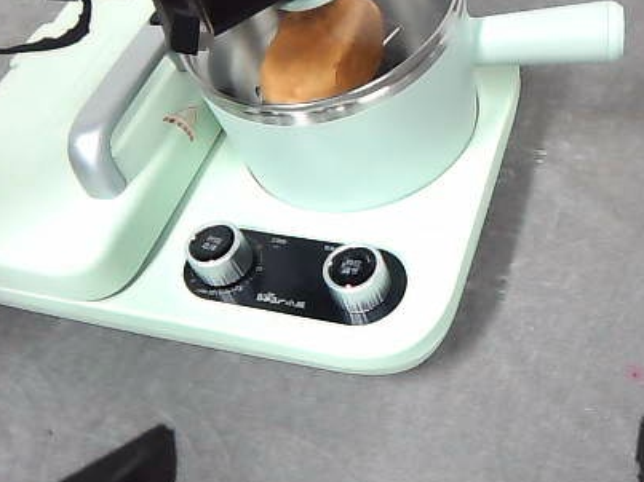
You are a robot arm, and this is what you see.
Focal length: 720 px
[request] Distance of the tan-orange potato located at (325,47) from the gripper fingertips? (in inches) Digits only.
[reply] 12.5
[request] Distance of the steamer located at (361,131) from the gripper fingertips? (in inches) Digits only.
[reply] 10.8
